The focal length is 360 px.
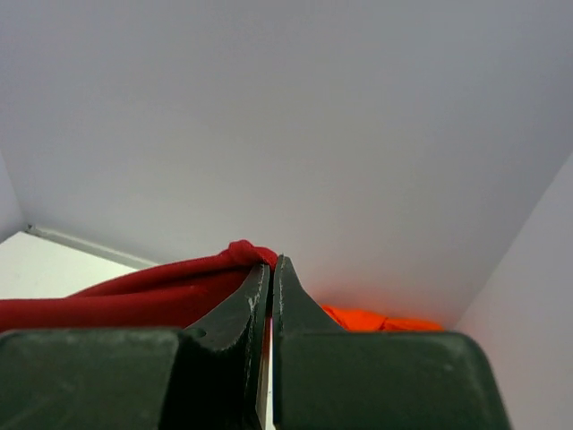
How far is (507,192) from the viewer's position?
0.598 metres

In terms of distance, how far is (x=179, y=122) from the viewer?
697mm

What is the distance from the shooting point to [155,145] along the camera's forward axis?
742 millimetres

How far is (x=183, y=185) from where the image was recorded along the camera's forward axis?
30.72 inches

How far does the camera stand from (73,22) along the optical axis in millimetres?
643

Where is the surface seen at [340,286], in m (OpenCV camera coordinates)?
(0.120, 0.157, 0.814)

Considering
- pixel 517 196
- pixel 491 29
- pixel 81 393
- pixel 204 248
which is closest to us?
pixel 81 393

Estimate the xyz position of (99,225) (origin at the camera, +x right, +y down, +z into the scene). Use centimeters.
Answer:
(-49.8, 2.0, 92.9)

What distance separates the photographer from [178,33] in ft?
1.978

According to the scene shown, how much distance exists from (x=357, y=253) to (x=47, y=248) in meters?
0.813

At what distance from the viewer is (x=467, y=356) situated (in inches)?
1.25

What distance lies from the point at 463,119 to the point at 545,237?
22.8 centimetres

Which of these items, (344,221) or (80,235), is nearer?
(344,221)

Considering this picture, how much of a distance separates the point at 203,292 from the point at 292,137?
0.520 m

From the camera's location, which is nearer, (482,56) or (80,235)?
(482,56)

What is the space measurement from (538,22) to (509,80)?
7.4 cm

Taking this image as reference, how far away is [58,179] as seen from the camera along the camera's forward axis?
87.8 centimetres
